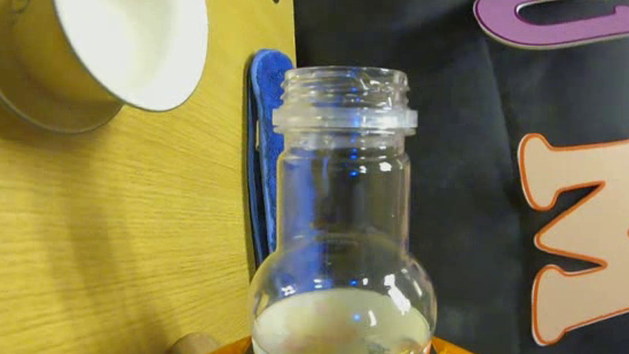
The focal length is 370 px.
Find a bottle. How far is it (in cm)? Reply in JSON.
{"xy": [343, 305], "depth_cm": 9.7}
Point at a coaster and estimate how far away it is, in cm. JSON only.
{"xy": [68, 116], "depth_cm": 12.5}
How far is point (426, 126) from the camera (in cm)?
58.0
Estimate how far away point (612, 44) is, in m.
0.526
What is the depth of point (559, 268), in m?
0.490
